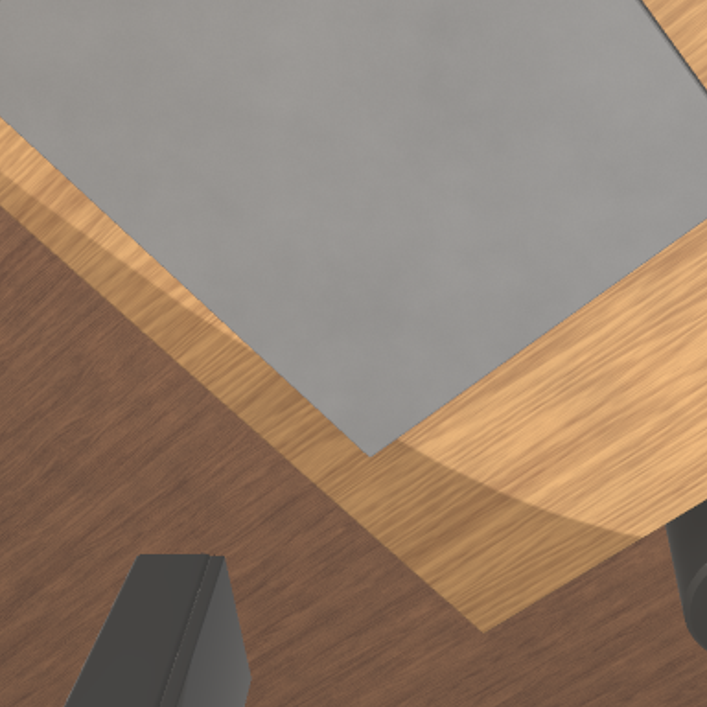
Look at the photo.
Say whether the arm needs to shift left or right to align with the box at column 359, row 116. left
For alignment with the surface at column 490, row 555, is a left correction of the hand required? yes
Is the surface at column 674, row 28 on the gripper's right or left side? right
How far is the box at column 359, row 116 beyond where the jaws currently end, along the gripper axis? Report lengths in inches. ~10.7 inches
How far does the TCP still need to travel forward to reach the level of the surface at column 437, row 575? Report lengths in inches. ~11.9 inches
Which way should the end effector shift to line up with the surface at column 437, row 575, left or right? left
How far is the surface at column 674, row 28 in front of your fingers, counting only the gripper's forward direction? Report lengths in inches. ~12.3 inches
